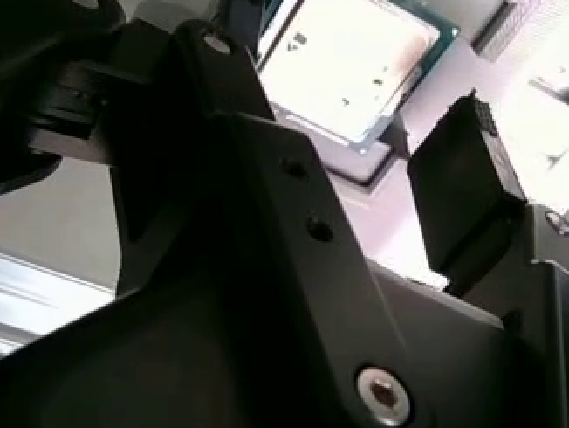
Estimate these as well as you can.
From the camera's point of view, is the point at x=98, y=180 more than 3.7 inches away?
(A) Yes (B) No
(A) Yes
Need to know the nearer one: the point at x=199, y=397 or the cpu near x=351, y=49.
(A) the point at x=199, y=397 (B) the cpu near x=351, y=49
(A) the point at x=199, y=397
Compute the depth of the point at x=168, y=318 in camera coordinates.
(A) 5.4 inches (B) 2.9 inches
(B) 2.9 inches
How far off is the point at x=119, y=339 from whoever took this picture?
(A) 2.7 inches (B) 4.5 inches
(A) 2.7 inches
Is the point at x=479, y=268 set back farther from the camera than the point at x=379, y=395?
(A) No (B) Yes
(B) Yes
